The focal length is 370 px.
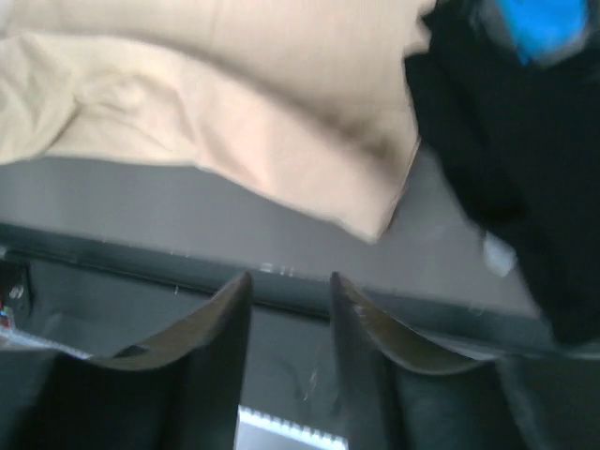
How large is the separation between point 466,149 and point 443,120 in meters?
0.021

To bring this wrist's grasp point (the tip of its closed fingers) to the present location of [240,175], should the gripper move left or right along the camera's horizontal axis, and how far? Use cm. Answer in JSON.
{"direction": "left", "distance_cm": 4.4}

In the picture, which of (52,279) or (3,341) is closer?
(52,279)

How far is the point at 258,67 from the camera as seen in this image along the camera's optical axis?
29.5 cm

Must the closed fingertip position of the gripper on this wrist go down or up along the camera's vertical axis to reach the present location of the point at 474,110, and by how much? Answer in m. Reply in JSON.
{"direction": "up", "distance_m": 0.085}

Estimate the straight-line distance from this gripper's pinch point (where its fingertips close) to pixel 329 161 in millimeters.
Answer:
142

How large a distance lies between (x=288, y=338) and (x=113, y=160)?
0.821 feet

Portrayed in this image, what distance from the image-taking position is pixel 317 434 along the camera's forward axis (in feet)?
1.147

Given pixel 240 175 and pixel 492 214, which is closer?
pixel 492 214

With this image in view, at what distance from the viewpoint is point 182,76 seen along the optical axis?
307mm

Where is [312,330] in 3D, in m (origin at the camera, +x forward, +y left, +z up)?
(0.330, -0.011, -0.092)

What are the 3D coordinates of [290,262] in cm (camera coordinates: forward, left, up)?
(32.5, 0.9, -3.0)

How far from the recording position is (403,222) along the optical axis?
0.281m

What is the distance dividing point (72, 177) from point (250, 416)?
0.320m

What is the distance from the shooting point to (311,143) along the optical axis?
0.274 m

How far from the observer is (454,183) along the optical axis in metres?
0.229

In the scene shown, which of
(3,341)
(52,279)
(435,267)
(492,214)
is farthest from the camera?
(3,341)

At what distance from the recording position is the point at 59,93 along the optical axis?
371 millimetres

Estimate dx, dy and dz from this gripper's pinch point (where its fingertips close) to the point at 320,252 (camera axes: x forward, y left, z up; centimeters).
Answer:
(16.3, -2.1, -0.1)

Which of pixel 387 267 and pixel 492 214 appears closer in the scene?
pixel 492 214

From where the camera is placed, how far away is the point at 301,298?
0.335 meters

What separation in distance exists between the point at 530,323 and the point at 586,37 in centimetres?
18.6

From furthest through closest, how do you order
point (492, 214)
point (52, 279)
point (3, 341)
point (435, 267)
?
point (3, 341), point (52, 279), point (435, 267), point (492, 214)

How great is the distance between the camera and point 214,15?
0.981 feet

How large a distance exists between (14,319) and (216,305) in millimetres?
532

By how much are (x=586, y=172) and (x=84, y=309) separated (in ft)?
1.608

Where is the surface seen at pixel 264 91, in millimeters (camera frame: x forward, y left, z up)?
(296, 28, 110)
